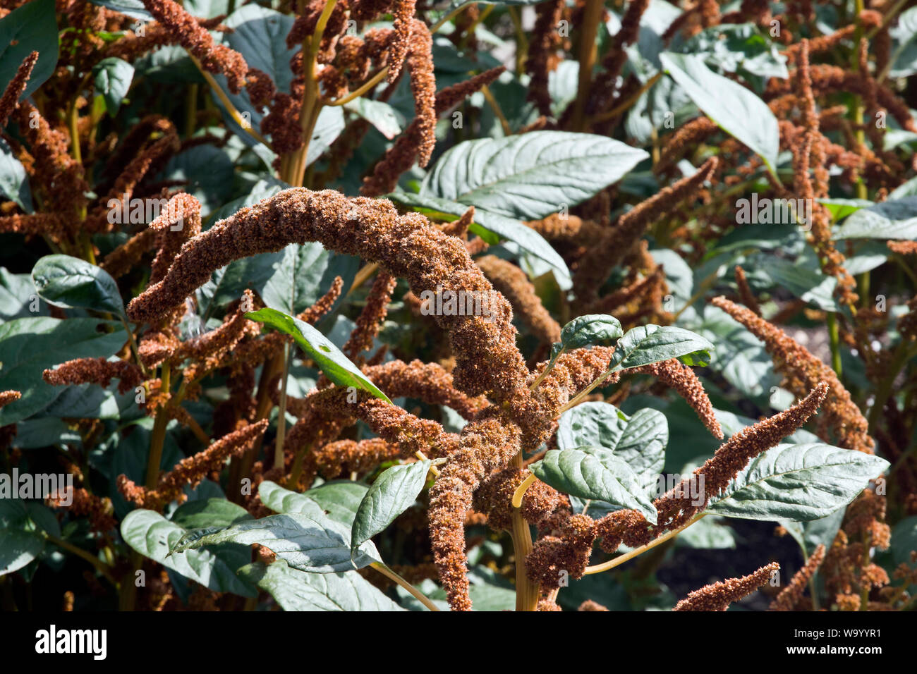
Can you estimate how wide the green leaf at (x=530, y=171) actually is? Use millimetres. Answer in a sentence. Measured across, the green leaf at (x=530, y=171) comes to 57 millimetres.
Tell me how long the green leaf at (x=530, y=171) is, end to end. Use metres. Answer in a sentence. The true length of the green leaf at (x=530, y=171), not its pixel size, is 0.149 metres.
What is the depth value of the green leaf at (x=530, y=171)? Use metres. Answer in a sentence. The camera is separated from the green leaf at (x=530, y=171) by 0.823 metres.
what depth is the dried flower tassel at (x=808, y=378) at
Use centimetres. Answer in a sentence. The dried flower tassel at (x=808, y=378) has a depth from the camera of 73.8 centimetres.
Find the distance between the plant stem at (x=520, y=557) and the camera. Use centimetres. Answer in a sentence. Along the camera's viewing axis, the plant stem at (x=520, y=557) is 61.5 centimetres out.
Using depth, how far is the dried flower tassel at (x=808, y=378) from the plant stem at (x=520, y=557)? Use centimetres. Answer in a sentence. From the dried flower tassel at (x=808, y=378) to the plant stem at (x=520, y=557) it is 22.9 centimetres.
